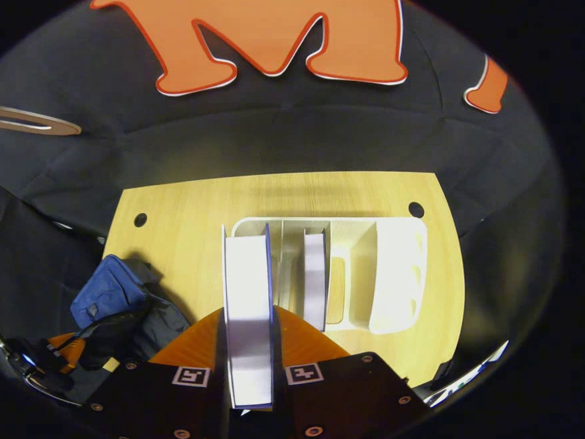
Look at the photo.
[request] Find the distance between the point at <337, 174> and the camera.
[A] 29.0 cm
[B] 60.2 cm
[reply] B
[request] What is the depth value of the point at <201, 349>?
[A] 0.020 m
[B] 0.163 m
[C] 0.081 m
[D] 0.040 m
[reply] C
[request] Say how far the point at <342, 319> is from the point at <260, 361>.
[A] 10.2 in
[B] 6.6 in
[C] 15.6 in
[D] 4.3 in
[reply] C
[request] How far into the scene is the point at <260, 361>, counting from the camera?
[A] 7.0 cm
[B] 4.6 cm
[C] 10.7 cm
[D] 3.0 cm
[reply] C
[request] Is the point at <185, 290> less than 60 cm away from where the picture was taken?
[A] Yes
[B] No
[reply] A
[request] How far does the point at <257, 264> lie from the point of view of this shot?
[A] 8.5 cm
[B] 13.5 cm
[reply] B
